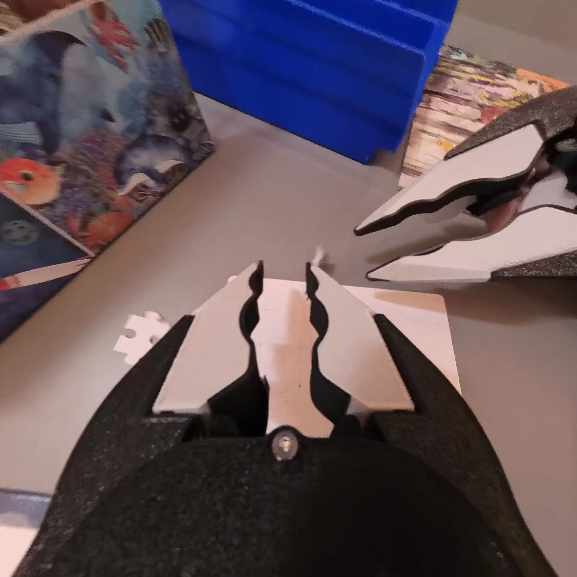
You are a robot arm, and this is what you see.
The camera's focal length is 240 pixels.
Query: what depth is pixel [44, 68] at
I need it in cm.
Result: 13.1
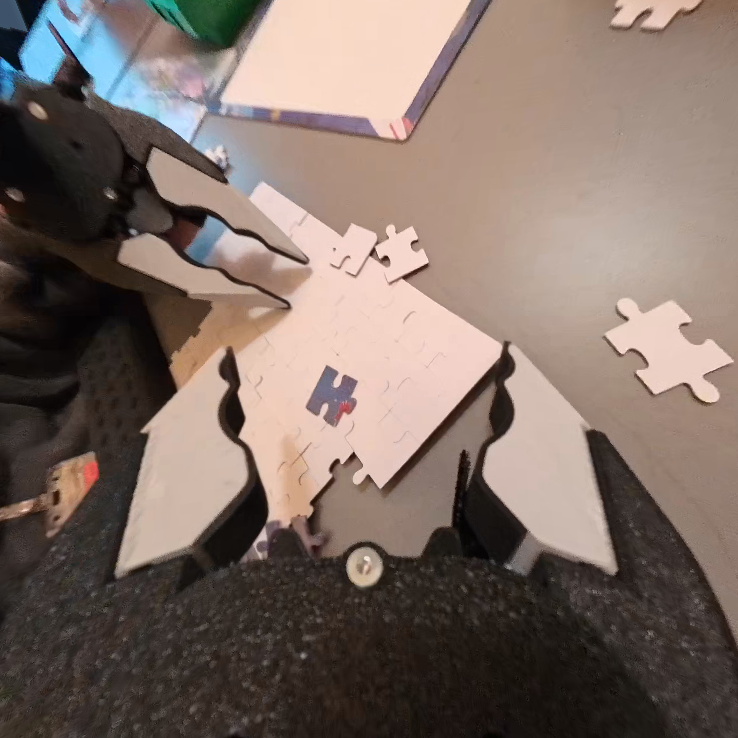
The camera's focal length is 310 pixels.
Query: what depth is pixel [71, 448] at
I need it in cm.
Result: 30.6
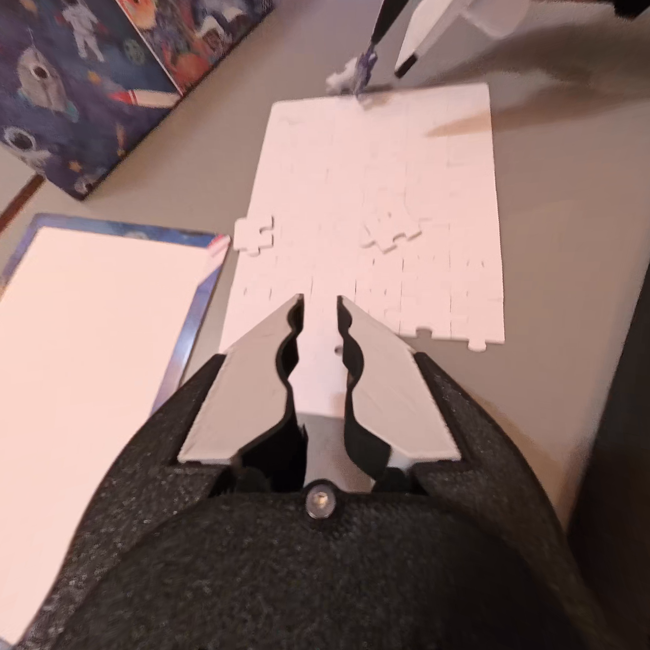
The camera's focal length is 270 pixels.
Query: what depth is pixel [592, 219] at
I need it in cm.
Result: 18.0
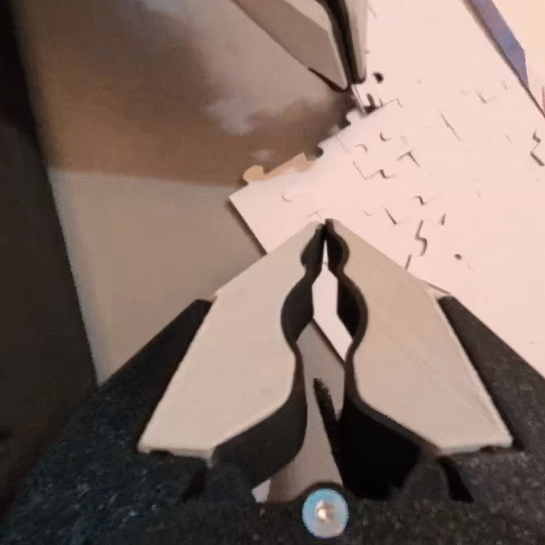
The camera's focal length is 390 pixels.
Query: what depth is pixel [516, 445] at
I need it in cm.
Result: 5.9
